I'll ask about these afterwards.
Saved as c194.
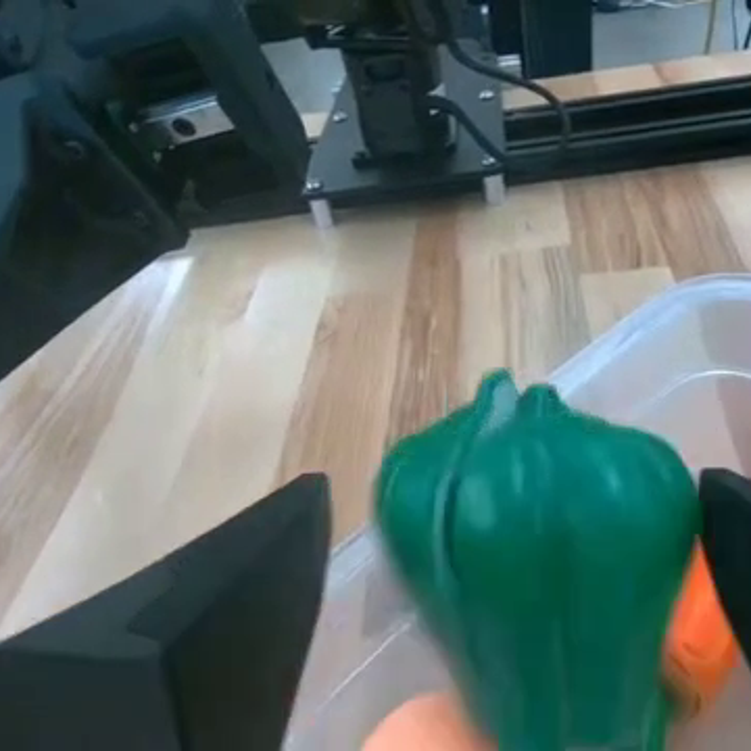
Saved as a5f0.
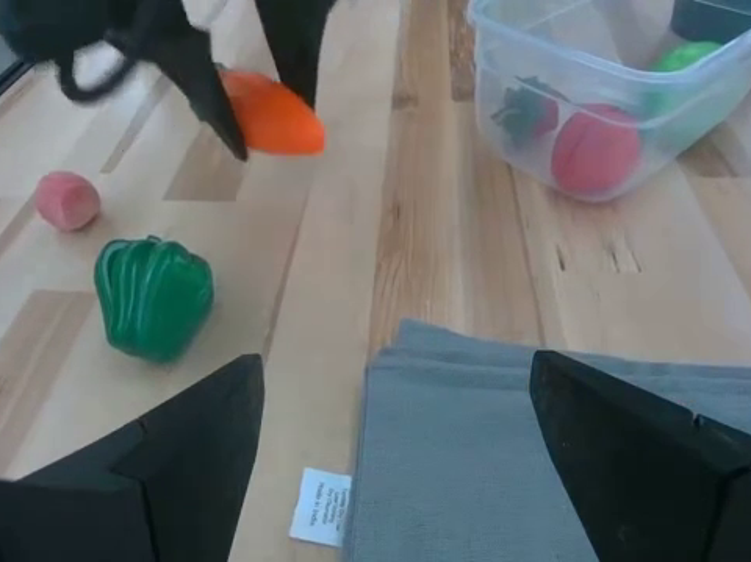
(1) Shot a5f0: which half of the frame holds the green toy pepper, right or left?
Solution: left
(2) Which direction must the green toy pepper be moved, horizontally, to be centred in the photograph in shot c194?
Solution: left
